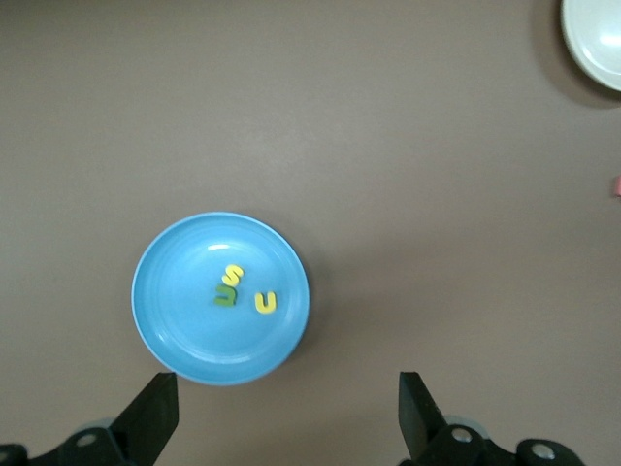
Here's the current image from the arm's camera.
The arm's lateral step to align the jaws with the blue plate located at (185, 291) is 138 mm to the left.
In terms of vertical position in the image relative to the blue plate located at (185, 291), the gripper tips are further down.
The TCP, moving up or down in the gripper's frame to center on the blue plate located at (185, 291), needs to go 24 mm down.
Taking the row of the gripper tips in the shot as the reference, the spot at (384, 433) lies below it.
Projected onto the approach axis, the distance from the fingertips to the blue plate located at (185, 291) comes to 269 mm.
